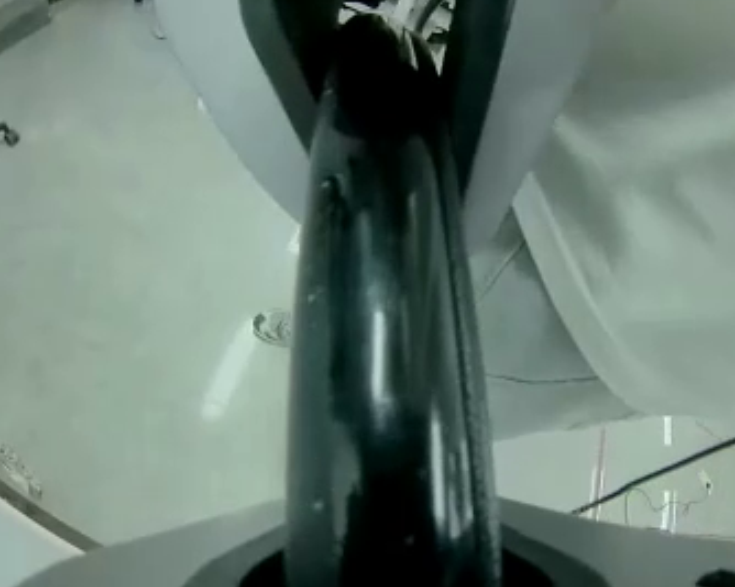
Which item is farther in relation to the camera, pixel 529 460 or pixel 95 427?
pixel 529 460

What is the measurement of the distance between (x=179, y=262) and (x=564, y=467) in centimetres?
162.6

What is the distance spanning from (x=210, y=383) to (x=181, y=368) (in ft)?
0.305

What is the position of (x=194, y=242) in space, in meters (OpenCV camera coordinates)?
(-0.565, -0.172, 1.031)

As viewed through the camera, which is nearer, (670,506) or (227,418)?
(227,418)

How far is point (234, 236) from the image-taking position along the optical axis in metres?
1.092

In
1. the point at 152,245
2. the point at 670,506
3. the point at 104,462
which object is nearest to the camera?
the point at 104,462

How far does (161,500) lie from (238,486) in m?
0.206

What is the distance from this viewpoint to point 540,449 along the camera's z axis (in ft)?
3.703

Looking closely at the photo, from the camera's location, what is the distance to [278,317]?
3.361 ft

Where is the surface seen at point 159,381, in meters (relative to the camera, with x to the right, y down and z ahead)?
(-0.576, 0.233, 0.818)

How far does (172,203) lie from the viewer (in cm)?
106.5

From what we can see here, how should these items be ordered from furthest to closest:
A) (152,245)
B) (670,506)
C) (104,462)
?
(670,506) > (152,245) > (104,462)

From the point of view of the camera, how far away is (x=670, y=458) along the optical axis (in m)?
1.390

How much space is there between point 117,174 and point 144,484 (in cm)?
104.0

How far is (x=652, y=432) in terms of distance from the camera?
141.4 cm

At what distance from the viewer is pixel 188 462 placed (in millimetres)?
752

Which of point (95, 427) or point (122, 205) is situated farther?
point (122, 205)

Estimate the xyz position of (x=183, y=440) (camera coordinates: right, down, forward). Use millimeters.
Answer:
(-494, 383, 774)

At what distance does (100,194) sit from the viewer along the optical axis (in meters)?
0.983

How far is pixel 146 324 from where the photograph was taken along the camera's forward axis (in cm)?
87.1

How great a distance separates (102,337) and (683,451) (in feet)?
9.734

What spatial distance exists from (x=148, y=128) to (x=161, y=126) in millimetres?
54
